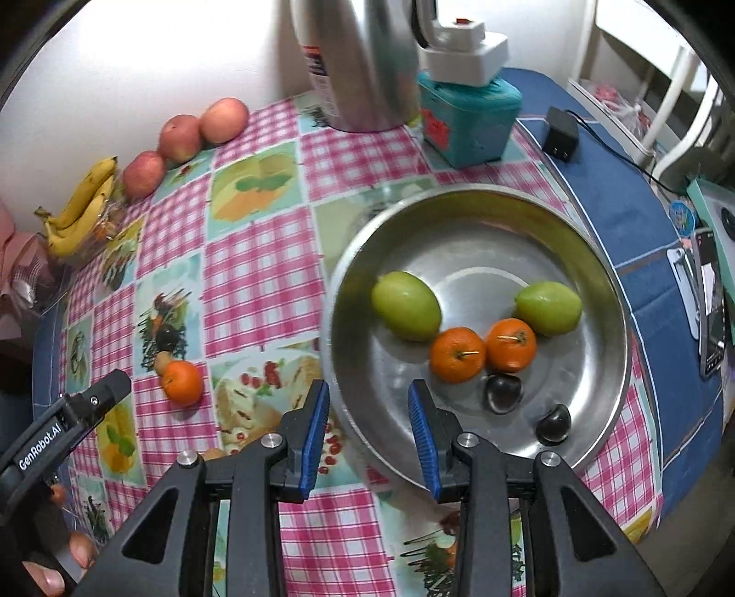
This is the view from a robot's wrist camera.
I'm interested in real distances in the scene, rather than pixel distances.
The straight-line distance between pixel (x=136, y=374) and pixel (x=319, y=498) is 241 mm.
When pixel (x=136, y=374) and pixel (x=532, y=348) are compared by distance to the camera, the closer is pixel (x=532, y=348).
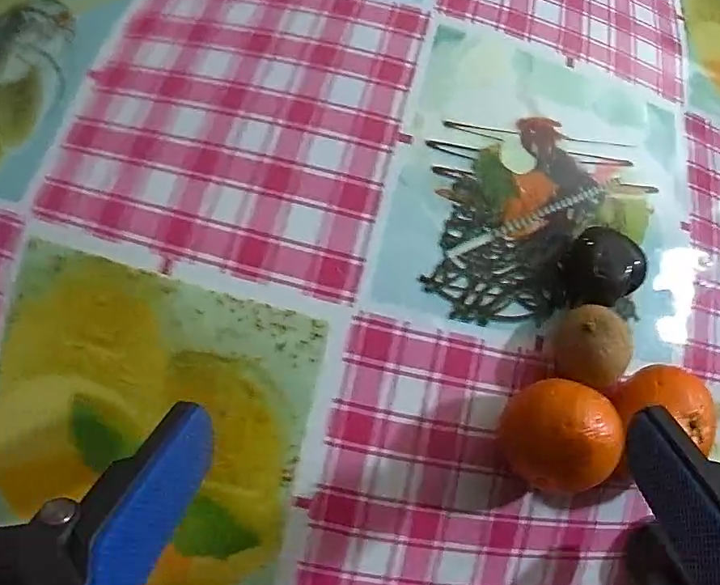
The straight-line distance between pixel (x=313, y=561) and pixel (x=460, y=38) is 196 mm.
When pixel (x=81, y=191) and pixel (x=523, y=463) are compared by distance to the camera, the closer is pixel (x=523, y=463).
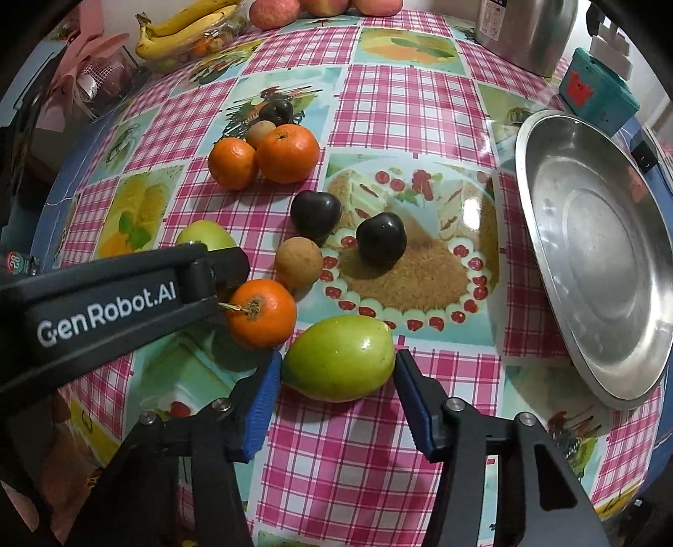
The straight-line distance between pixel (x=406, y=115) and pixel (x=411, y=363) is 176 mm.
When pixel (x=406, y=115) and pixel (x=411, y=363) are compared by distance to the camera, the closer is pixel (x=411, y=363).
